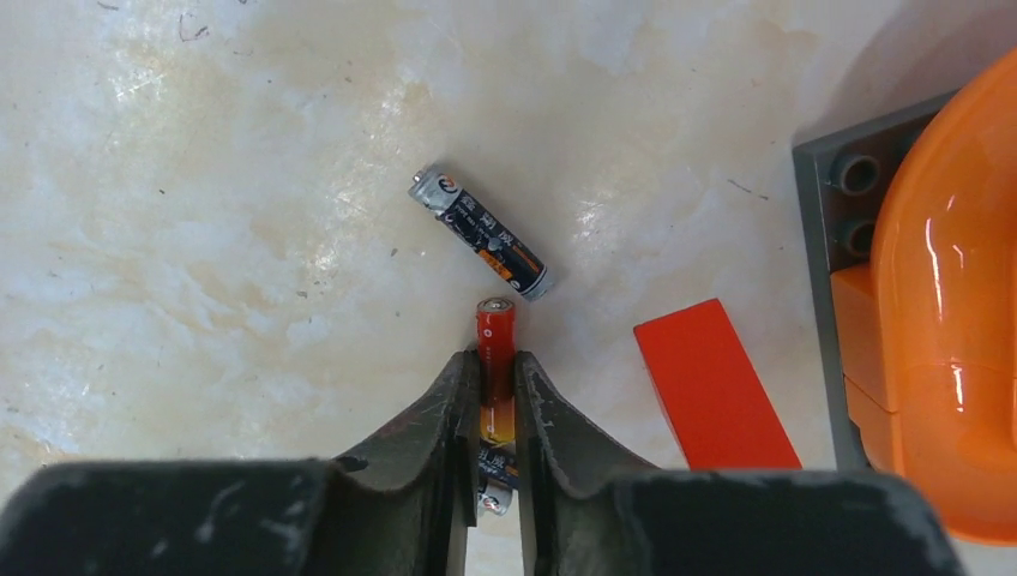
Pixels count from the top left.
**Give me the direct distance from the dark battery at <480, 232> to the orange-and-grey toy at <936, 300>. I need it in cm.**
About 10.5 cm

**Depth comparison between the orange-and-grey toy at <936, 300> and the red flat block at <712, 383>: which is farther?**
The red flat block

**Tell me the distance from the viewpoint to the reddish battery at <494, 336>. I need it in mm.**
About 138 mm

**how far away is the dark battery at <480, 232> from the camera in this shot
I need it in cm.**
About 12.8 cm

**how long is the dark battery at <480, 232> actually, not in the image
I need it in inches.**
About 1.7 in

